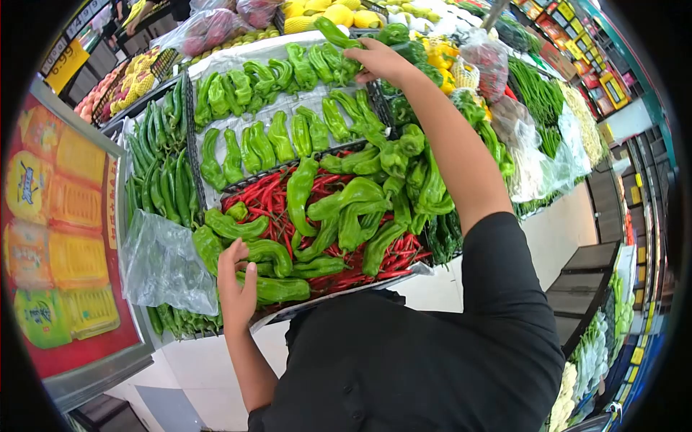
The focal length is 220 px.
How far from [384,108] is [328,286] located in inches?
18.49

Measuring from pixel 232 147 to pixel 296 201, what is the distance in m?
0.262

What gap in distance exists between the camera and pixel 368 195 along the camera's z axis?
426 mm

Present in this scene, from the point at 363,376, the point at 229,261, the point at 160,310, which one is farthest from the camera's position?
the point at 160,310

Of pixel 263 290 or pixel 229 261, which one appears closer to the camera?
pixel 229 261

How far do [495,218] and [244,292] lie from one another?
0.380 metres

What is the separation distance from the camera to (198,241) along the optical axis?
1.278 feet

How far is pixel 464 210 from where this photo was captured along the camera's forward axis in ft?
0.861

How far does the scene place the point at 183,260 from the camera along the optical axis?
0.416 m

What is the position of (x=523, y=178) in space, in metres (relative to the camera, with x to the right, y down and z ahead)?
(0.523, -0.128, 0.476)

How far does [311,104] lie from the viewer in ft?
1.849

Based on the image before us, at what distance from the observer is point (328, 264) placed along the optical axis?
0.452 m

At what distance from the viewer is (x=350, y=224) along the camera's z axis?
0.424 m

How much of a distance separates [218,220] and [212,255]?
75 mm

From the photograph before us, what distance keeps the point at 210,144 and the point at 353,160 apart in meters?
0.398

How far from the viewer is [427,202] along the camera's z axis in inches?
15.46

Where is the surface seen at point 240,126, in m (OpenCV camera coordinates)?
(-0.286, -0.270, 0.534)

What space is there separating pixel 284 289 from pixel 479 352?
1.298 ft

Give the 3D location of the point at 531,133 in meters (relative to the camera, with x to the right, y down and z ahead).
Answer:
(0.543, -0.256, 0.425)

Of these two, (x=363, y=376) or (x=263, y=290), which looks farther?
(x=263, y=290)

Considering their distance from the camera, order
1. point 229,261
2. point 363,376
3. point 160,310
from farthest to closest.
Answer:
point 160,310 → point 229,261 → point 363,376

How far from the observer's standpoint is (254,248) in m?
0.435
